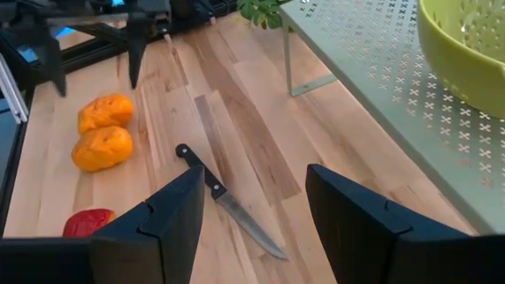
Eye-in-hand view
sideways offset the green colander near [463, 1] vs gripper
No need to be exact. Looks like 16 centimetres to the right.
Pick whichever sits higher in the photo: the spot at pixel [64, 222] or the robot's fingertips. The robot's fingertips are higher in the photo.
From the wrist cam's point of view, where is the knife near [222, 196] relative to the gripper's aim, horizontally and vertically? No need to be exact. Jog 2 centimetres to the left and 15 centimetres down.
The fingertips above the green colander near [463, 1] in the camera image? No.
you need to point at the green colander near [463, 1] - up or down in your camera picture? Up, toward the green colander near [463, 1].
